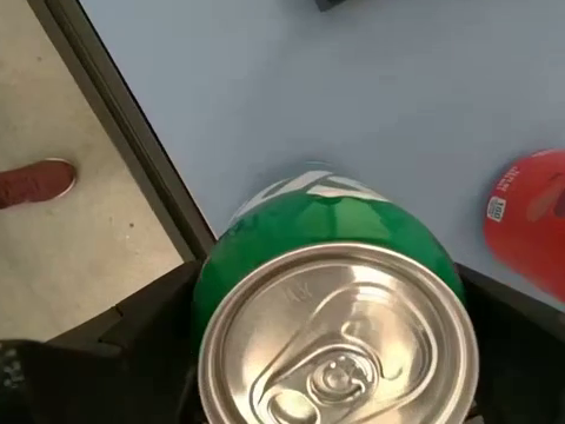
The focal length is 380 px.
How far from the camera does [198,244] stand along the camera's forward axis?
0.624ft

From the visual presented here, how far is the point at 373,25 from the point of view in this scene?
0.168m

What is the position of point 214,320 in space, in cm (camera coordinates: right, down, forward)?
(-1.3, 2.0, 7.1)

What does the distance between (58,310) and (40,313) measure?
0.051 m

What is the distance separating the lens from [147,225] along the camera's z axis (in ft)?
3.308

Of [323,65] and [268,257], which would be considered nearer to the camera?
[268,257]

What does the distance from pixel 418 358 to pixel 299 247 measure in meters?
0.032

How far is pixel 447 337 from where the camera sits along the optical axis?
7.1 centimetres

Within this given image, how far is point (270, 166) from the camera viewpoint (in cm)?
18.2

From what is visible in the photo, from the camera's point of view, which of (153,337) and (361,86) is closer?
(153,337)

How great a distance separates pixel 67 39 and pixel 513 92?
0.669 ft

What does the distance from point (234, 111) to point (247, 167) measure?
0.027 metres

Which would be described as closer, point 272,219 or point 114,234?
point 272,219

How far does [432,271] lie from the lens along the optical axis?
0.232ft

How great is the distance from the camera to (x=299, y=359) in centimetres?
7.2

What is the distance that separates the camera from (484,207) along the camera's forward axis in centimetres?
18.4

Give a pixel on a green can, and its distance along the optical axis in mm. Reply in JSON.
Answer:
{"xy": [338, 342], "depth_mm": 71}

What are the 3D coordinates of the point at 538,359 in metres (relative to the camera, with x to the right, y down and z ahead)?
(0.045, 0.026, 0.066)
